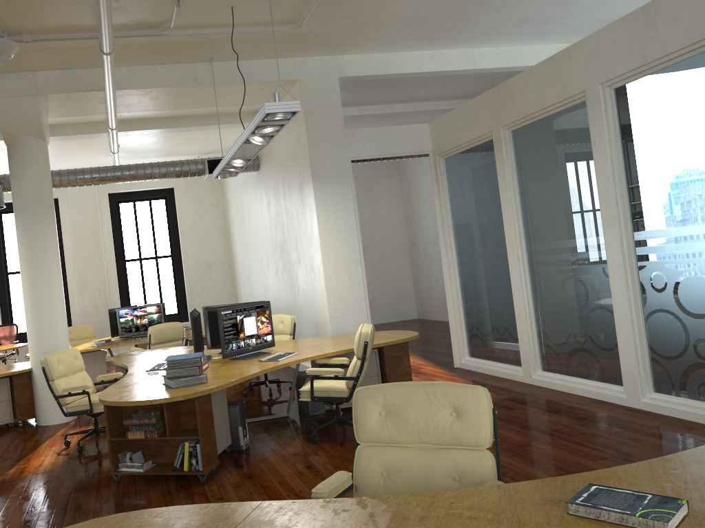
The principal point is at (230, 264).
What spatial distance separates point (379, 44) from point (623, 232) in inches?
158

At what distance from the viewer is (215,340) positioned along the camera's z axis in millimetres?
7067

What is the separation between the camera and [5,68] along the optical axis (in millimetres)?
7414

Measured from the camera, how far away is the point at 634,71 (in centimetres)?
516

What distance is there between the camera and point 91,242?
14174mm

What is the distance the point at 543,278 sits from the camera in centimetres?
664

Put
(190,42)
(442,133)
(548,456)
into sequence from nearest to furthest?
(548,456)
(190,42)
(442,133)

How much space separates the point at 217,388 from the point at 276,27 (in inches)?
174

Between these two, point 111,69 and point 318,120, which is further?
point 318,120

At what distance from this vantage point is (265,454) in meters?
5.39

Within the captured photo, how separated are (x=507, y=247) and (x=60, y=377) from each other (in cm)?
523

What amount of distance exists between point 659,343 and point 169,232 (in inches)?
440

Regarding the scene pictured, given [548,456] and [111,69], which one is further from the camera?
[111,69]

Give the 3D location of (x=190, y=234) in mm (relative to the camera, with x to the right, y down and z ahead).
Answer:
(-975, -727, 14817)

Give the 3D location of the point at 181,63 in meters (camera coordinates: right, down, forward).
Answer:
(-0.64, -2.61, 7.93)

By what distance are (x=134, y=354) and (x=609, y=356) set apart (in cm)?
535

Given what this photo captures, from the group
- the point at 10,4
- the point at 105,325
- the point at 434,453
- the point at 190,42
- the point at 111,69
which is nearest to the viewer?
the point at 434,453

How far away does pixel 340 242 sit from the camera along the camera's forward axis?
8199 mm

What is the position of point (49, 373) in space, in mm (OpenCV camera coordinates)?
(-1882, 1140, 6336)

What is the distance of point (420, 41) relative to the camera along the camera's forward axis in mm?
8151

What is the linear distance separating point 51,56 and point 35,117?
0.84m

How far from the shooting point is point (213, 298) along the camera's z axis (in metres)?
14.8

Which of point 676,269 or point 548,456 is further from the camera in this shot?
point 676,269
